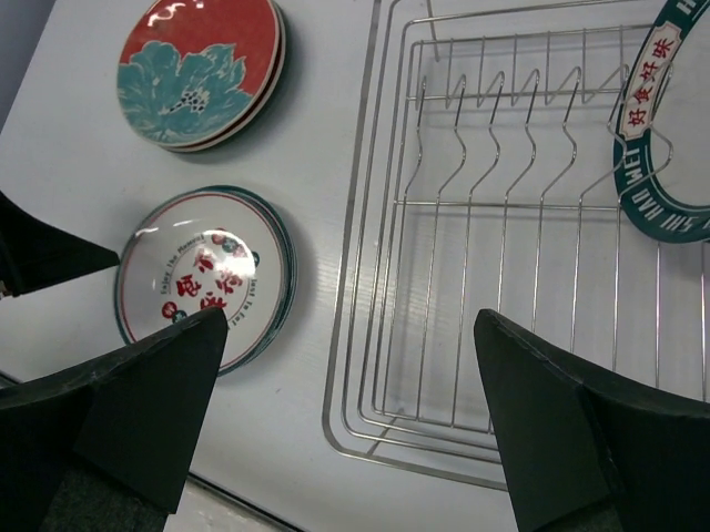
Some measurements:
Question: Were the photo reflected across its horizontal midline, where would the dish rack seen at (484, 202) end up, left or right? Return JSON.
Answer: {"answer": "right"}

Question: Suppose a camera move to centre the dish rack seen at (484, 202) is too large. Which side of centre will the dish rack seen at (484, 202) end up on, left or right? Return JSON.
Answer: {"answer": "left"}

